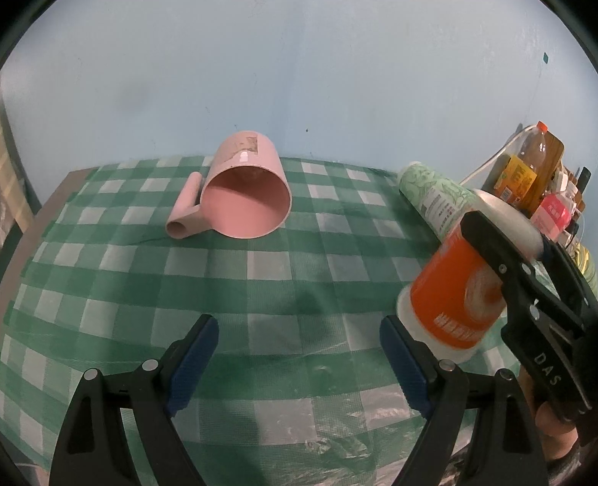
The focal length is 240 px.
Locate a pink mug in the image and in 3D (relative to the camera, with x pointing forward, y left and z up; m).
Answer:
(242, 193), at (0.243, 0.060, 0.054)

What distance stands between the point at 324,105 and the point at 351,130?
2.33 inches

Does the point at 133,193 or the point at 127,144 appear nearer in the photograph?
the point at 133,193

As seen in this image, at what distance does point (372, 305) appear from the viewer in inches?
7.16

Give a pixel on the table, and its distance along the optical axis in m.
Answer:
(260, 286), 0.176 m

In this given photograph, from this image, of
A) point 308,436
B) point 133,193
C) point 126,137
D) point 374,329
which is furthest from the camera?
point 126,137

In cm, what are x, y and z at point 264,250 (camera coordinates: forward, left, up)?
(20.2, 3.0, -0.6)

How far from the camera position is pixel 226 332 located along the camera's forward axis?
0.475ft

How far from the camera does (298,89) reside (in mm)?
264

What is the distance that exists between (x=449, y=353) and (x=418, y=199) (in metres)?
0.191

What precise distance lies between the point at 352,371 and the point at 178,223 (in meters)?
0.182

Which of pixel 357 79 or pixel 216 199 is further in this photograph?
pixel 357 79

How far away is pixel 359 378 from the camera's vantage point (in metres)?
0.137

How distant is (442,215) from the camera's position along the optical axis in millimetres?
219

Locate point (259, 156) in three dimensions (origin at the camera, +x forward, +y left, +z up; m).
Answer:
(0.176, 0.031, 0.069)

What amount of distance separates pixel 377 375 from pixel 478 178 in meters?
0.538

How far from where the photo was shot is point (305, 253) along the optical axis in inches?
8.24

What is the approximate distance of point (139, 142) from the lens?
260 millimetres

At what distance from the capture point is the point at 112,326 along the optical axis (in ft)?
0.403
